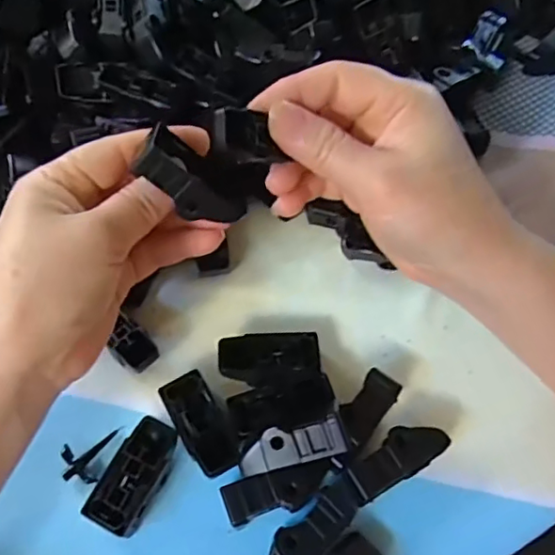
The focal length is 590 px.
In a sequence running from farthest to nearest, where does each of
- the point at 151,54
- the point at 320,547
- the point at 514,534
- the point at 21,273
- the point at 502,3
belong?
the point at 502,3 → the point at 151,54 → the point at 514,534 → the point at 320,547 → the point at 21,273

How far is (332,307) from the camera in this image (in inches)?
12.50

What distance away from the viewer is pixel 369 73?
0.789 feet

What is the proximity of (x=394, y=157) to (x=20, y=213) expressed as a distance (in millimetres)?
145

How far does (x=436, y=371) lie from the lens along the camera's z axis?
299 mm

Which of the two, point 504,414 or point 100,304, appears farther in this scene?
point 504,414

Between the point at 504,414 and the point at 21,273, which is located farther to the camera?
the point at 504,414

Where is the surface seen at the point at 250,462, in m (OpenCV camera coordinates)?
(-0.011, 0.079, 0.252)

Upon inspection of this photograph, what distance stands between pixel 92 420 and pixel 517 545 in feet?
0.68

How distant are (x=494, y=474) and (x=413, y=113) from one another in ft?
0.56

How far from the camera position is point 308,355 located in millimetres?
286

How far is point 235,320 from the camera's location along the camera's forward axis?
31.0 cm

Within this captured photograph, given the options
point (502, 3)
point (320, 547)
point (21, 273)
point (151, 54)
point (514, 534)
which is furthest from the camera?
point (502, 3)

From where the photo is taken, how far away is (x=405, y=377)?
0.30 m

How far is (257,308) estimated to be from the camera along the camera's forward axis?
313mm

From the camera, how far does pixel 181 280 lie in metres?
0.32

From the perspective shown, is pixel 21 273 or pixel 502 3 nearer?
pixel 21 273

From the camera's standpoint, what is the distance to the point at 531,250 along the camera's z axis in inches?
9.44

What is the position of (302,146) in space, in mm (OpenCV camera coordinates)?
(10, -53, 237)

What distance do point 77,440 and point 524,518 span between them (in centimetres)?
21.1

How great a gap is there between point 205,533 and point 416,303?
156mm

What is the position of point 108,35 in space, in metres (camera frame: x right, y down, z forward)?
(-0.092, -0.133, 0.324)
